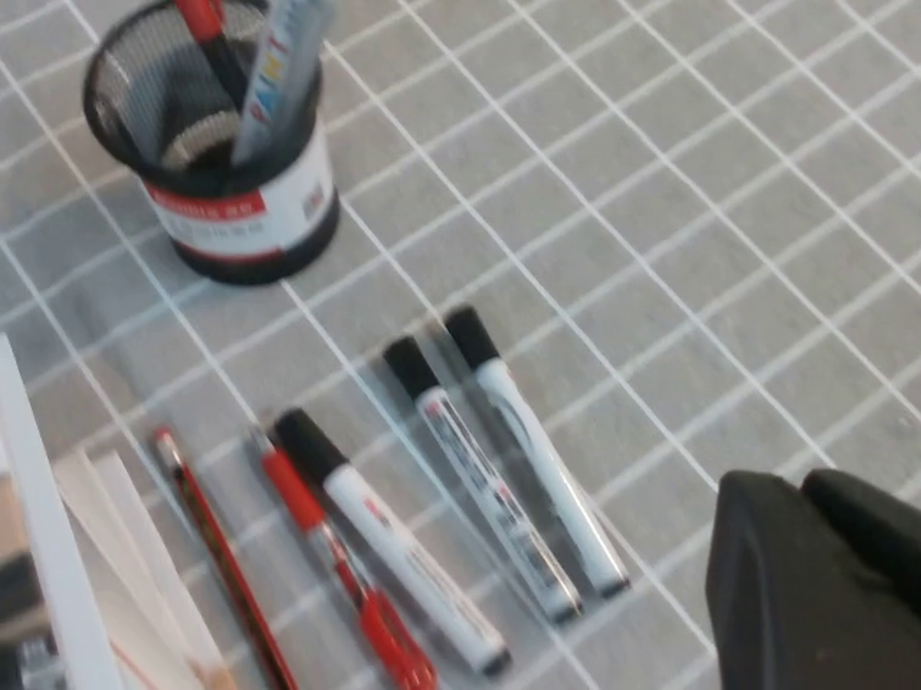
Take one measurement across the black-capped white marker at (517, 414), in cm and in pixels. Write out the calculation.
Actual span ≈ 14.2 cm
Endpoints: (457, 309), (618, 590)
Apparent span = √((618 − 457)² + (590 − 309)²) = 324 px
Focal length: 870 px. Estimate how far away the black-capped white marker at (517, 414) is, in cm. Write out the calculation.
Distance = focal length × actual span / apparent span = 870 × 14.2 / 324 = 38.1 cm
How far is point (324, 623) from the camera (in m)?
0.359
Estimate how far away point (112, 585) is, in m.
0.343
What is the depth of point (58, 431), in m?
0.392
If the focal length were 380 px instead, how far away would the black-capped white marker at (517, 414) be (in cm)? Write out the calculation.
Distance = focal length × actual span / apparent span = 380 × 14.2 / 324 = 16.7 cm
